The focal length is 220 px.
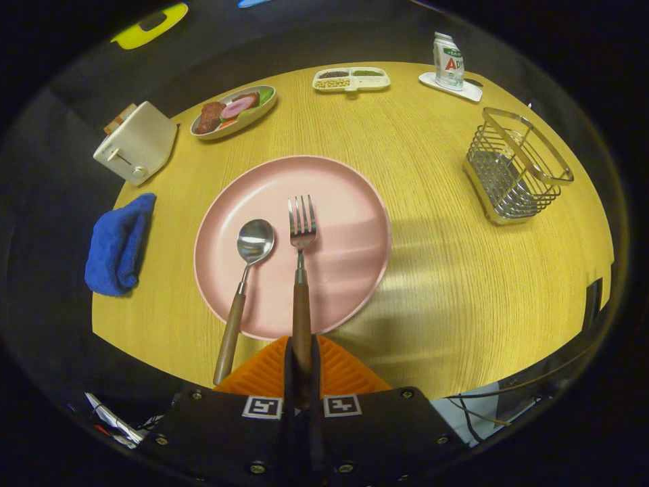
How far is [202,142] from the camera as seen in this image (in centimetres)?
37.5

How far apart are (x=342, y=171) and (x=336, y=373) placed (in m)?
0.207

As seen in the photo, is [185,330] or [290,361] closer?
[290,361]

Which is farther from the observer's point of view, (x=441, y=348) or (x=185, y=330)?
(x=185, y=330)

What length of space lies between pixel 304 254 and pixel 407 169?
168 millimetres

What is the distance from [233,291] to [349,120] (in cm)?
32.5

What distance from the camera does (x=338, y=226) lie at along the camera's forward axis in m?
0.222

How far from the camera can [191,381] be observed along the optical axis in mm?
183

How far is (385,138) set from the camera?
0.885 ft

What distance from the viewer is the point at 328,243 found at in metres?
0.218

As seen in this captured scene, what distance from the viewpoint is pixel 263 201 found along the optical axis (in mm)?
255

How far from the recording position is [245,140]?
0.338 m

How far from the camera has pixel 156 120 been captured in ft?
1.063

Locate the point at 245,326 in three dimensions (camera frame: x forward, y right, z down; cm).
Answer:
(19.1, -7.5, 9.2)

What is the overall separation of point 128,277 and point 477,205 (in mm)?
494

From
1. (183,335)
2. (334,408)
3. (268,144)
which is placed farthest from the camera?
(268,144)

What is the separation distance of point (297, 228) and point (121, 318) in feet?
1.213

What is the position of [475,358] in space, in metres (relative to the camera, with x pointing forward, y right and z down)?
(0.140, 0.144, 0.117)

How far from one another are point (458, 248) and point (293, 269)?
16.7 centimetres

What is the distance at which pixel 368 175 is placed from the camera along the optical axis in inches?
9.84

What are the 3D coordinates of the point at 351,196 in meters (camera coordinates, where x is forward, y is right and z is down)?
(0.226, 0.029, -0.056)

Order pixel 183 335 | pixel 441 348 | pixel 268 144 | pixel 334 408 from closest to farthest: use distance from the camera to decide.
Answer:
pixel 334 408 → pixel 441 348 → pixel 183 335 → pixel 268 144

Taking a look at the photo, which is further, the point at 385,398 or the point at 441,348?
the point at 441,348
